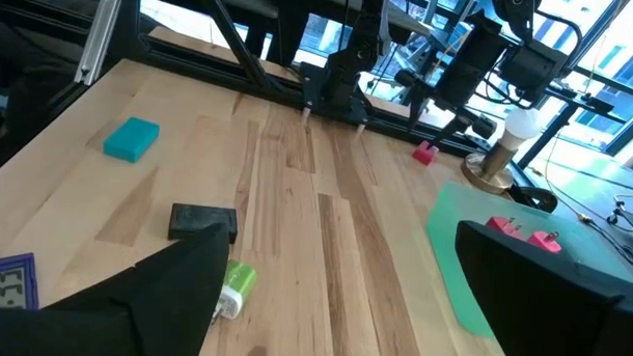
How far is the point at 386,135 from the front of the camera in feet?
2.150

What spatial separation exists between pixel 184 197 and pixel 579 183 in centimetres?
391.2

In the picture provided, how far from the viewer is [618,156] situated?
3.555m

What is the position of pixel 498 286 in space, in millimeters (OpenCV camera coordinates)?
(47, 28, 86)

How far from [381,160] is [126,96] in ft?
1.308

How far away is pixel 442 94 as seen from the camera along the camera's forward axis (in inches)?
21.45

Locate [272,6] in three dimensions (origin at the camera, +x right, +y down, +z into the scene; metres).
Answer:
(-0.111, -0.433, 0.844)

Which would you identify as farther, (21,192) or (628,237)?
(628,237)

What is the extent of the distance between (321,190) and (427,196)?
0.191 metres

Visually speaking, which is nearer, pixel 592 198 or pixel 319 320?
pixel 319 320

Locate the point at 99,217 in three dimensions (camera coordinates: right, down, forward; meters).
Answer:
(-0.198, 0.036, 0.304)

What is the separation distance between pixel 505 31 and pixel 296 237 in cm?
42.6

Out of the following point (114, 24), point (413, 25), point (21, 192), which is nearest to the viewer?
point (21, 192)

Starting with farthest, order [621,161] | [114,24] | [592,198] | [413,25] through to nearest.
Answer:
[621,161] → [592,198] → [413,25] → [114,24]

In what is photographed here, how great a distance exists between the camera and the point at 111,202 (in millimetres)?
320

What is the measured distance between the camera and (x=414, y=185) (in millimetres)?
547

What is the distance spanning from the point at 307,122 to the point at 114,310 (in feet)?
1.765

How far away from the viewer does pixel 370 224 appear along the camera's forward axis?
432mm

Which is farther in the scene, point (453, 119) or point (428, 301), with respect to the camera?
point (453, 119)

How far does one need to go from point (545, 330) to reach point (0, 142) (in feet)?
1.464

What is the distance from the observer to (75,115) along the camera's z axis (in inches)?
15.49

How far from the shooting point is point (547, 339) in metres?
0.071

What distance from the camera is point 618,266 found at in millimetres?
448
